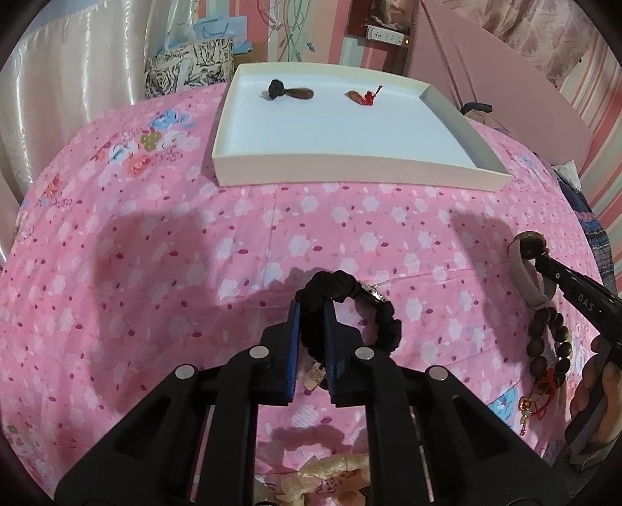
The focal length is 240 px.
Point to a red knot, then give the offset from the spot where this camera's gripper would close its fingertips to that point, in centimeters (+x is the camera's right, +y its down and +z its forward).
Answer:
(362, 96), offset (7.3, -24.9, 15.7)

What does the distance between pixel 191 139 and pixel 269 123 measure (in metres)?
0.09

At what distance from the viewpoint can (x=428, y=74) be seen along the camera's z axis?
0.66 m

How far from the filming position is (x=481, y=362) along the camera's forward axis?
13.3 cm

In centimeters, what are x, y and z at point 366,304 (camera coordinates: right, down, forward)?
(3.6, 3.6, 15.1)

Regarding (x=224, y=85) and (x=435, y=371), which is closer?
(x=435, y=371)

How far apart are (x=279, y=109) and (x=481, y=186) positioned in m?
0.26

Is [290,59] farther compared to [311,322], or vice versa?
[290,59]

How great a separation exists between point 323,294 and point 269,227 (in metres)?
0.07

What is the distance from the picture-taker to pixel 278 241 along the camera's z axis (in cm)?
16.8

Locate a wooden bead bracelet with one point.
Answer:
(548, 343)

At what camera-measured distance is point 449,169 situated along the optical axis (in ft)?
0.65

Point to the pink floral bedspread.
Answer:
(156,273)

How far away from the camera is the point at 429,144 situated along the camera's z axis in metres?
0.26

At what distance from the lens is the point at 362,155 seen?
0.582 feet

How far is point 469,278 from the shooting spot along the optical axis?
16.9 centimetres

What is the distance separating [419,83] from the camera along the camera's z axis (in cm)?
31.9

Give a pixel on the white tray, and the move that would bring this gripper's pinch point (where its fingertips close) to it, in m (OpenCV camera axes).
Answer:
(350, 171), offset (0.033, -0.099, 0.063)

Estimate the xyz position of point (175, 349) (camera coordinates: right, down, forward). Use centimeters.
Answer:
(-8.2, 6.2, 12.0)

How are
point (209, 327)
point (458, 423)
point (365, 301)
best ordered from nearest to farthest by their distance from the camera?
point (458, 423) → point (209, 327) → point (365, 301)

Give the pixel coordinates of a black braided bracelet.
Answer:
(350, 308)

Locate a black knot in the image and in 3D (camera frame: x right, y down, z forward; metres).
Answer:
(290, 92), at (-0.028, -0.208, 0.273)

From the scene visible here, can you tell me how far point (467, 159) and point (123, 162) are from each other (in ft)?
1.35
